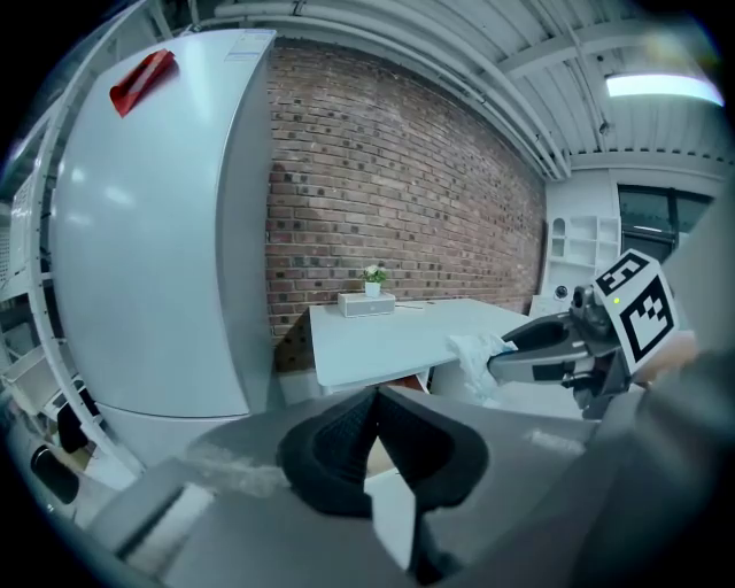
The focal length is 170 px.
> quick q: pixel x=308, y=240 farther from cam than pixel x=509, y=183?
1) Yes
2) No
2) No
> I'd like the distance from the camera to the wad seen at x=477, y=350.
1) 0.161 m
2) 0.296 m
1) 0.161 m
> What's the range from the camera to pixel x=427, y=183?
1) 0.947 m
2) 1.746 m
1) 0.947 m
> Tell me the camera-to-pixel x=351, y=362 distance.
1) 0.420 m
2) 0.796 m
1) 0.420 m
